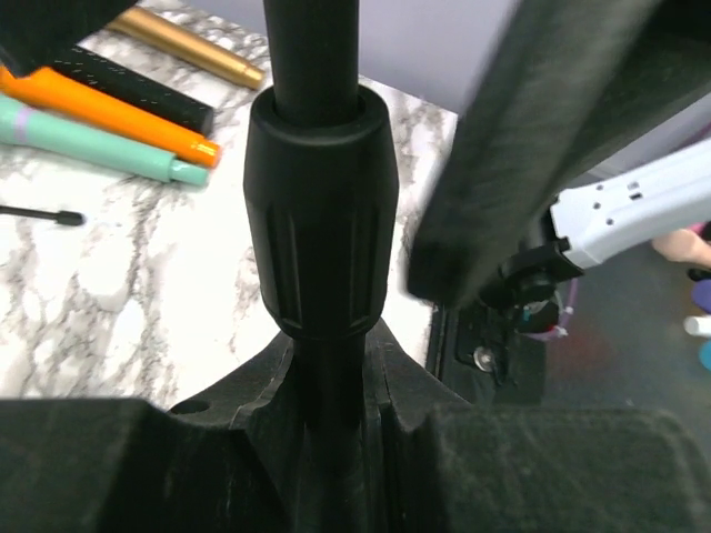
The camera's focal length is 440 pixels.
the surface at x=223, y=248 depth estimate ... 45.5cm.
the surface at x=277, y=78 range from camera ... 6.1cm.
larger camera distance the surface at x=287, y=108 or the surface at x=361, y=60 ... The surface at x=361, y=60.
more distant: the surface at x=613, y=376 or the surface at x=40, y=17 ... The surface at x=613, y=376.
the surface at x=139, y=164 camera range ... 44.1cm.
